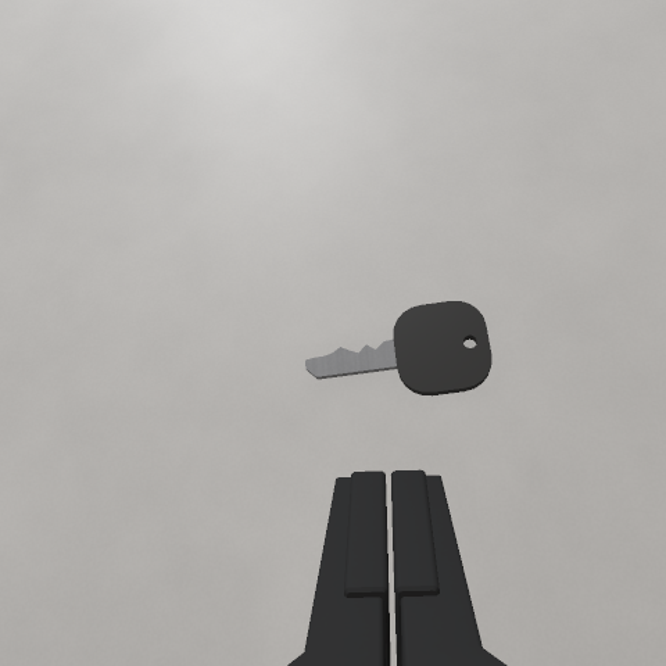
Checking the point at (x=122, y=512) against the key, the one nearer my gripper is the key.
